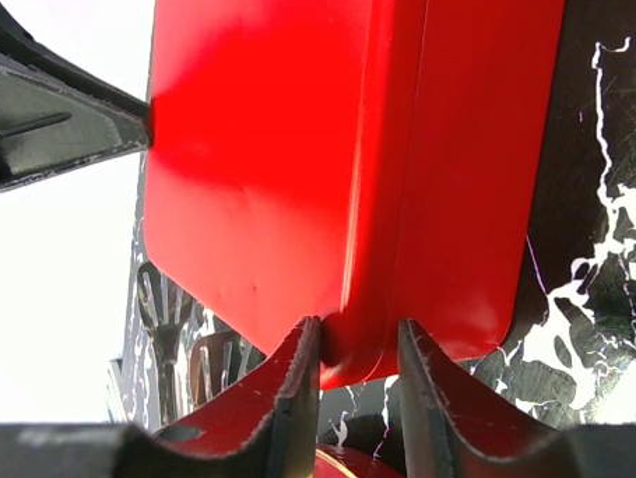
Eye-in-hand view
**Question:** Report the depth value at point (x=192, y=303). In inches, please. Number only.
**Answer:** 18

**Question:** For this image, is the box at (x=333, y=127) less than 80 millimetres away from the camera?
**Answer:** nope

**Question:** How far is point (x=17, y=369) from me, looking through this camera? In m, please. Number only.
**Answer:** 0.72

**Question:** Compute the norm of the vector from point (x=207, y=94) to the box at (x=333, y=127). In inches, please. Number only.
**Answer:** 4

